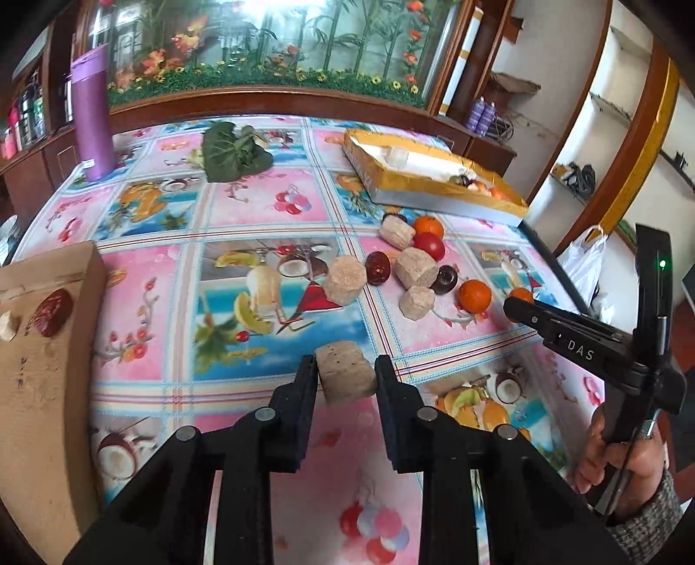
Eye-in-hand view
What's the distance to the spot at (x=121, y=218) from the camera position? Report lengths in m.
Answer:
about 0.207 metres
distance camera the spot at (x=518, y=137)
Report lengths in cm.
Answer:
about 118.4 centimetres
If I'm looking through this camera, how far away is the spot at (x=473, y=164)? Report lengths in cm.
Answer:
about 46.6 centimetres
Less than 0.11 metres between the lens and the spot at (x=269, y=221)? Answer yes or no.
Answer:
no
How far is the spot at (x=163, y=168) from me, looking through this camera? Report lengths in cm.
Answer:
about 28.2 centimetres
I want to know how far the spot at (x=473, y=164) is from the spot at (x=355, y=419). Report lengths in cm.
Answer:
about 53.4 centimetres
